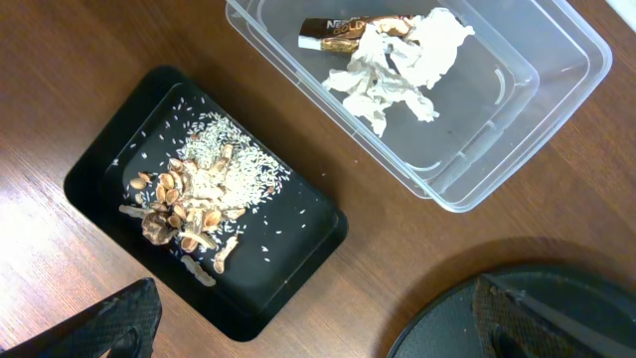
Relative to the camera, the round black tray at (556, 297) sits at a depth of 37cm.
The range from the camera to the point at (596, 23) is 36cm.
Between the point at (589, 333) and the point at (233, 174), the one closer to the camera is the point at (589, 333).
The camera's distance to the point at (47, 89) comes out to 37cm.
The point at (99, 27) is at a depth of 37cm.
